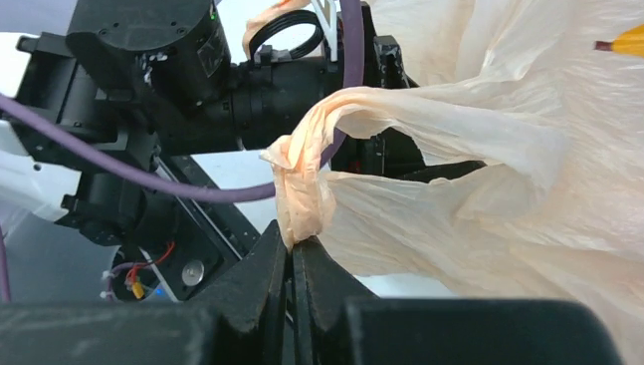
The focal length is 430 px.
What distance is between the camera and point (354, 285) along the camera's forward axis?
0.295ft

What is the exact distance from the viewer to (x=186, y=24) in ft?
0.622

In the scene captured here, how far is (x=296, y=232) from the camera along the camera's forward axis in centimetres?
11.5

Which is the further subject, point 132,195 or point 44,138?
point 132,195

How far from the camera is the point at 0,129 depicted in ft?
0.802

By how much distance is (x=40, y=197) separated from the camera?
374 mm

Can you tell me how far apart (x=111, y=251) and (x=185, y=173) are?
14.8cm

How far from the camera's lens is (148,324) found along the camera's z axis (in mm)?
31

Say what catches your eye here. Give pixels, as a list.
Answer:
- plastic bag (526, 187)

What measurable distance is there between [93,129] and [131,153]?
2.6 cm

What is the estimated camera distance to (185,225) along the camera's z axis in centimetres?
51.5

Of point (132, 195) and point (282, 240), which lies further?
point (132, 195)

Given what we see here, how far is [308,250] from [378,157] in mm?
131

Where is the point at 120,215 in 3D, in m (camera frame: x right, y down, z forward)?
(-0.203, 0.034, 0.424)

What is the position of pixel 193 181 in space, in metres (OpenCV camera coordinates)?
(-0.164, -0.002, 0.541)

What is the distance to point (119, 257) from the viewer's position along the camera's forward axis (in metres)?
0.550

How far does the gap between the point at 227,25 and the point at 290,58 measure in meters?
0.446

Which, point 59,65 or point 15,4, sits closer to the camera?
point 59,65
